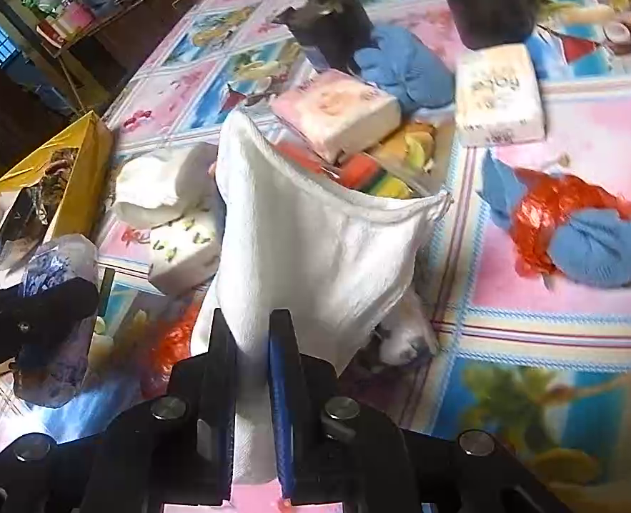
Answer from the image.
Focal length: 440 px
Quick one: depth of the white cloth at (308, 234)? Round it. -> Somewhere near 13 centimetres.
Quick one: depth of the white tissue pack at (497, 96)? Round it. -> Somewhere near 21 centimetres.
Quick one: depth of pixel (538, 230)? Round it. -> Somewhere near 16 centimetres.
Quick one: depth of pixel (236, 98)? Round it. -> Somewhere near 39 centimetres.
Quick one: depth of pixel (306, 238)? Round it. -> Somewhere near 13 centimetres.
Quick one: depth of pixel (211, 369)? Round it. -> Somewhere near 9 centimetres.
